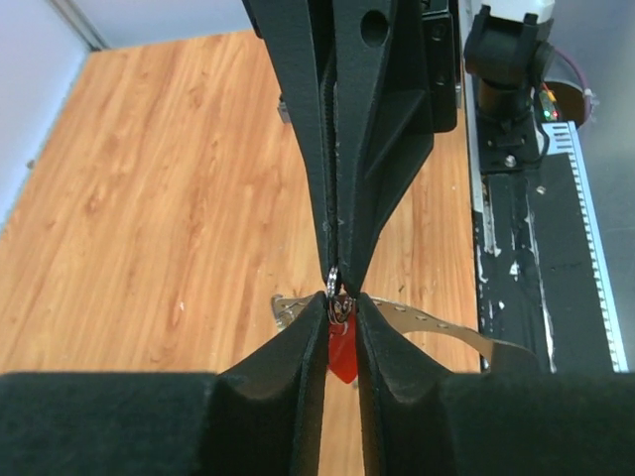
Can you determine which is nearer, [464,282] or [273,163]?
[464,282]

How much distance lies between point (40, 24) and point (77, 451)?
99.5 centimetres

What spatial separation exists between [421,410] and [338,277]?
93mm

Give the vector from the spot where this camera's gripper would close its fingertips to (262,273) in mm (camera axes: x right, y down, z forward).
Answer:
(-75, 23, 386)

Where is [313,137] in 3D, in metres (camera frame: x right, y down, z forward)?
(-0.001, -0.031, 0.132)

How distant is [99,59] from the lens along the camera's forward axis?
0.859 meters

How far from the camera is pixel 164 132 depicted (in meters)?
0.706

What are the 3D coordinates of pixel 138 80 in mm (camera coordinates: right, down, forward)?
(-323, -285, 791)

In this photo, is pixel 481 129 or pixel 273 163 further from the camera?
pixel 273 163

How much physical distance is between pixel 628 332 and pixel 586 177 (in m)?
0.185

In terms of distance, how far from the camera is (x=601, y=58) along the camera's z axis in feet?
1.818

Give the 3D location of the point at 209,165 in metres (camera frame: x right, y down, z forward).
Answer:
(-0.159, -0.108, 0.645)

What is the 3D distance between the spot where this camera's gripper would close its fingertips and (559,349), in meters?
0.355

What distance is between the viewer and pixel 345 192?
131mm

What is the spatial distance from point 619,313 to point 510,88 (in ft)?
0.882

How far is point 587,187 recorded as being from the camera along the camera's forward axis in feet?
1.554

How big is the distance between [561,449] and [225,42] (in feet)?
2.806

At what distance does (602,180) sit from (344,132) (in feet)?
1.551

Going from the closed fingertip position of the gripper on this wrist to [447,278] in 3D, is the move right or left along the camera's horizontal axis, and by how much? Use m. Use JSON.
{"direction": "right", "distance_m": 0.138}

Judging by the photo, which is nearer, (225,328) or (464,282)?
(464,282)

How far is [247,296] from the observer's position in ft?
1.722

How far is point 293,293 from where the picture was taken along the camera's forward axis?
511 mm

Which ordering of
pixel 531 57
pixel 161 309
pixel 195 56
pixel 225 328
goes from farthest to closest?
pixel 195 56 > pixel 161 309 > pixel 225 328 > pixel 531 57

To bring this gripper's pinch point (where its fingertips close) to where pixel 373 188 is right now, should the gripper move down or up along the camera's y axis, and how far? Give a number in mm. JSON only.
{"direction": "up", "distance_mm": 37}

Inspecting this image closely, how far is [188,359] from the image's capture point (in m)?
0.506

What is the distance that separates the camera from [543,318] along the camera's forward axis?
0.422 m

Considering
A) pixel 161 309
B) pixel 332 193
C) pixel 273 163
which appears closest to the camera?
pixel 332 193
